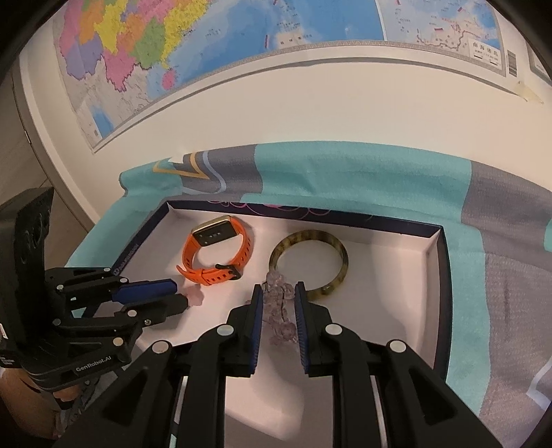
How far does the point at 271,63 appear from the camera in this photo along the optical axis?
0.17 metres

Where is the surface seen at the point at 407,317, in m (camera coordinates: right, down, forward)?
(0.088, 0.053, 0.116)

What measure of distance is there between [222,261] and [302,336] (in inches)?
4.95

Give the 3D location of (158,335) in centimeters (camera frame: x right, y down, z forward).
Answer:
(-10.3, 8.5, 15.0)

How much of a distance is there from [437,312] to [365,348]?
7.3 centimetres

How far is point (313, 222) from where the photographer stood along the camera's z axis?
171 millimetres

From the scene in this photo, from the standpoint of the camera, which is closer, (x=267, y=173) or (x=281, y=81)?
(x=281, y=81)

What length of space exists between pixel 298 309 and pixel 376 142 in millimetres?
189

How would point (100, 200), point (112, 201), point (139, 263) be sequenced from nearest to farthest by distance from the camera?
point (139, 263), point (112, 201), point (100, 200)

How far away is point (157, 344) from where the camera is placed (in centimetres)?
6.4

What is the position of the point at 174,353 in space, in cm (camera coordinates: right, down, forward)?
(-3.9, 4.4, 6.6)

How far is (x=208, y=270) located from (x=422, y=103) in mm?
251

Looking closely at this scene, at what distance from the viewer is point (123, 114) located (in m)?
0.29

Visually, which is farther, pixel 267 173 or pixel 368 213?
pixel 267 173

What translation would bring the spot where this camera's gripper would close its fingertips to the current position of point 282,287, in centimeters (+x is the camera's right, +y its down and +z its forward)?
(0.2, -0.3, 1.6)

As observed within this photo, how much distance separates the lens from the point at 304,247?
0.582 ft

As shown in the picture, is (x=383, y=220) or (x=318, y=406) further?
(x=383, y=220)

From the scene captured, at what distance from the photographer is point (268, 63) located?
16.6cm

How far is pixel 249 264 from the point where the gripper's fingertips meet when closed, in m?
0.06

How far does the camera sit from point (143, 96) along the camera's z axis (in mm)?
242

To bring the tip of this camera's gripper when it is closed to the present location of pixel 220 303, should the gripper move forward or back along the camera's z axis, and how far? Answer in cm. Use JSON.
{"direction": "forward", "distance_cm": 3.1}

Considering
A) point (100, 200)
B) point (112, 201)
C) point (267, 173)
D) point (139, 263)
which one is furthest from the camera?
point (100, 200)

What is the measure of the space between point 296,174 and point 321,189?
3.3 cm

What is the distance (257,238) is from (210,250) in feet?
0.16

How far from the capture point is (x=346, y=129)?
0.19m

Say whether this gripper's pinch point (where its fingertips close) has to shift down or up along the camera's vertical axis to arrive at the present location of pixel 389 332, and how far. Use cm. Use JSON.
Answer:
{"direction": "down", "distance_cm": 2.4}

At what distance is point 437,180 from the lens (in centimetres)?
16.4
